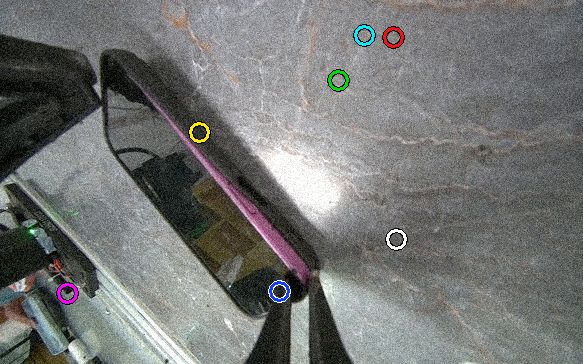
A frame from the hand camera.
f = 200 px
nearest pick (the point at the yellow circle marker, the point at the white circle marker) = point at the white circle marker
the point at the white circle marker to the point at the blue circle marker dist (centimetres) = 5.1
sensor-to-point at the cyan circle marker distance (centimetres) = 6.5
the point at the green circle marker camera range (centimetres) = 7.3
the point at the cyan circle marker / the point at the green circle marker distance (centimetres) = 1.4
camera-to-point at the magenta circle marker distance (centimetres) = 35.4
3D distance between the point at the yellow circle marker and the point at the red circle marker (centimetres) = 9.2
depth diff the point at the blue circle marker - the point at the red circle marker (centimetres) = 2.0
